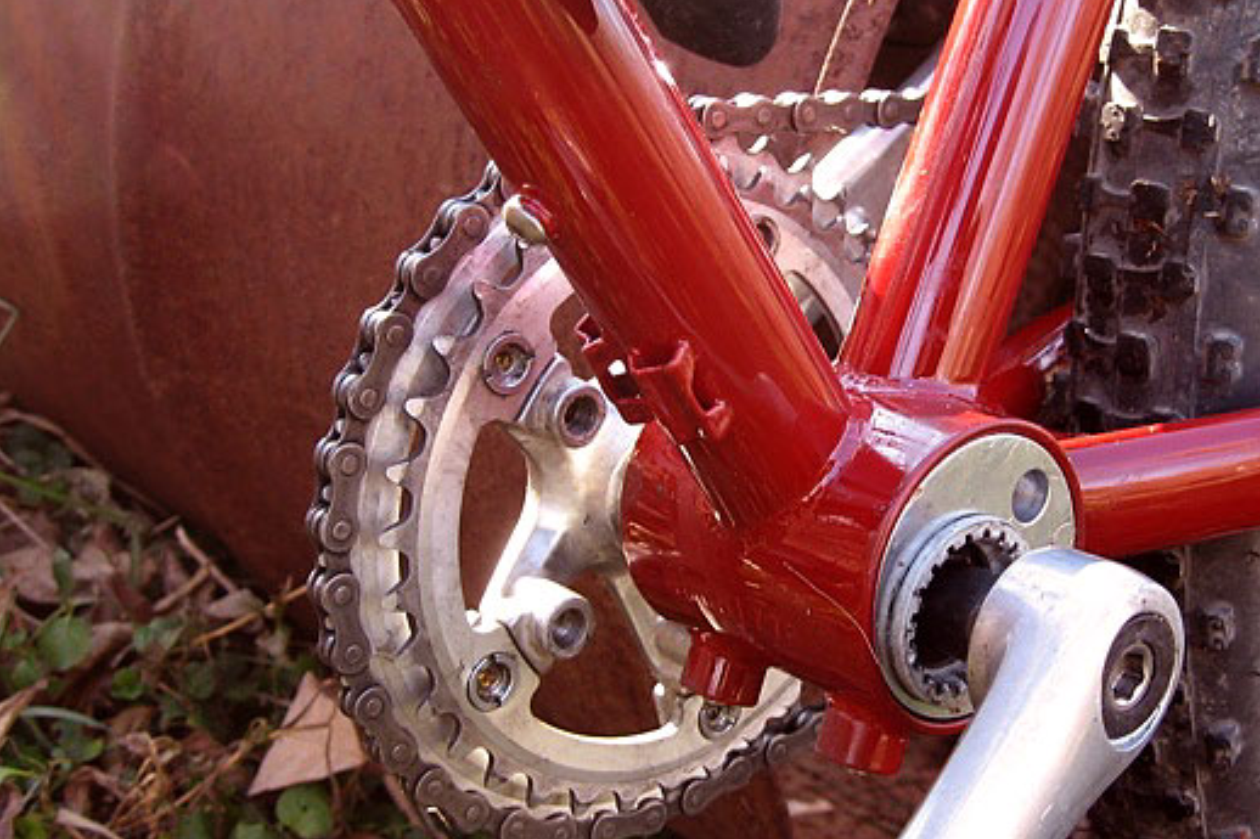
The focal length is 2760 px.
**Quick one: depth of the chainring (millimetres)? Number only.**
600

**What's the distance to the eccentric bottom bracket seen at (962, 562) from the camera position (millimetres)? Number only.**
551

**Say how far the bicycle chain seen at (434, 273) is from the eccentric bottom bracket seen at (962, 562). (Unit: millimetres) Number only.**
125

**Find the distance between the spot at pixel (344, 541) and the camera. (Unit: millimetres) Number only.**
573

**The bicycle chain seen at (434, 273) is how far from the camera (millimetres)? Number only.**
571

**the depth at the spot at pixel (1193, 161) (millimetres)? Number only.**
588

**Along the viewing direction, how far away is the spot at pixel (1035, 130) (millimetres)? Number only.**
572

**Find the distance between the spot at pixel (1035, 130) and the chainring seen at (553, 543). (Unit: millimetres) Number only.**
137

